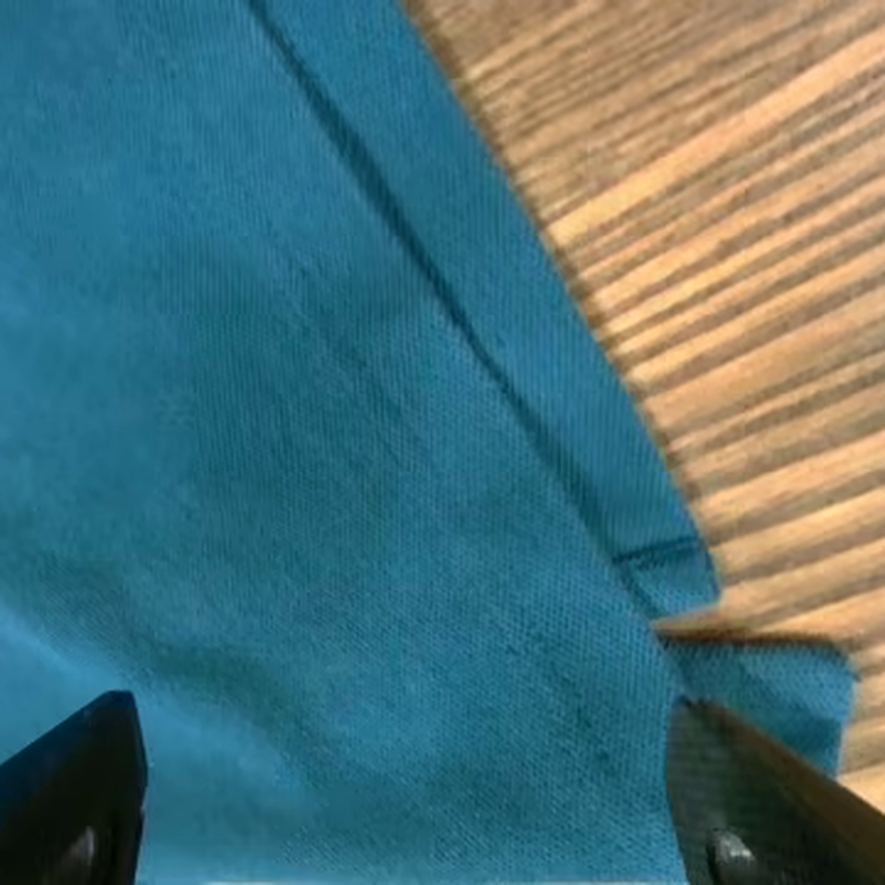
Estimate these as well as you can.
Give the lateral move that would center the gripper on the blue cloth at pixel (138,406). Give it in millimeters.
Should be 54 mm to the left.
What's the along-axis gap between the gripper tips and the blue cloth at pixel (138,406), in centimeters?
Roughly 6.7 cm ahead of the tips.
